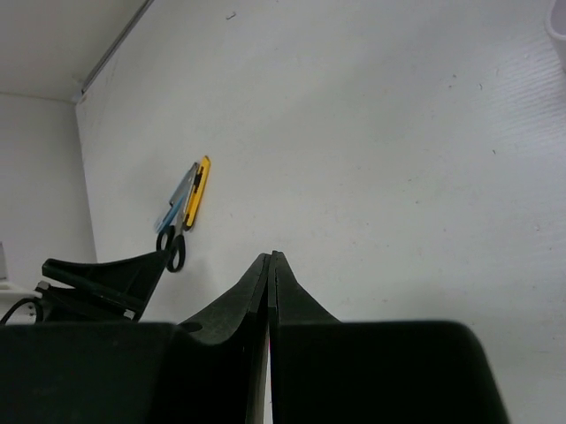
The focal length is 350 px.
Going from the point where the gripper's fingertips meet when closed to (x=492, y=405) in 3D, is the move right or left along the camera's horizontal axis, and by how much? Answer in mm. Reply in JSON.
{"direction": "right", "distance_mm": 23}

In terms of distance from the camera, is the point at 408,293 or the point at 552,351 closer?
the point at 552,351

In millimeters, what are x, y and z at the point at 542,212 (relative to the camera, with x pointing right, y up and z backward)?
(156, 1, -209)

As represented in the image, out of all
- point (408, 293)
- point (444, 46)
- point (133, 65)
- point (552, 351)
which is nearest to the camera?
point (552, 351)

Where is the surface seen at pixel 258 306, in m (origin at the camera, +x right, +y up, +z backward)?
(-0.007, -0.023, -0.088)

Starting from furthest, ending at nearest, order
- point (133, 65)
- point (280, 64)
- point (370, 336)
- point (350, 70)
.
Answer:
point (133, 65) → point (280, 64) → point (350, 70) → point (370, 336)

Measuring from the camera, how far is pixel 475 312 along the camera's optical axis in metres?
0.24

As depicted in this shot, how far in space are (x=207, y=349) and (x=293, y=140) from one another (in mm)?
309

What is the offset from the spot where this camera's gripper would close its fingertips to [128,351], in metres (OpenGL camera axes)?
(-0.009, 0.007, 0.117)

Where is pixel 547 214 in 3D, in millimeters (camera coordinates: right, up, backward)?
(158, 0, -208)

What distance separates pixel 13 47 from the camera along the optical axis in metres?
0.56

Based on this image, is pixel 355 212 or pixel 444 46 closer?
pixel 444 46

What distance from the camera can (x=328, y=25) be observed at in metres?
0.30

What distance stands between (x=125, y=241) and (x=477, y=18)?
0.58 metres

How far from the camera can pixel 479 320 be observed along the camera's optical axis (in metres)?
0.24

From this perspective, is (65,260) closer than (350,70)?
No

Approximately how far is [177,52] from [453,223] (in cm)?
40.8

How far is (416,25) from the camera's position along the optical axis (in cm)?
25.2

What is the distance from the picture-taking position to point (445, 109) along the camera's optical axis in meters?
0.24

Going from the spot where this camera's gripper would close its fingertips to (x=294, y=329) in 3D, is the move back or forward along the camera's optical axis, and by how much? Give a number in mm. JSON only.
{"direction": "back", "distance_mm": 116}

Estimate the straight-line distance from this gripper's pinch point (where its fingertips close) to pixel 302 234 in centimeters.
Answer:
19.1

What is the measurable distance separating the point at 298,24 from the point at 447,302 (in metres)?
0.27

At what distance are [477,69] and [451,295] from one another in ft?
0.51

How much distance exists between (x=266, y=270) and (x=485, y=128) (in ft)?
0.63

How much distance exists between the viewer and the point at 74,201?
0.75 m

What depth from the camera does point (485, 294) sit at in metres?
0.23

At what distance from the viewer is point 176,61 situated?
46.7 cm
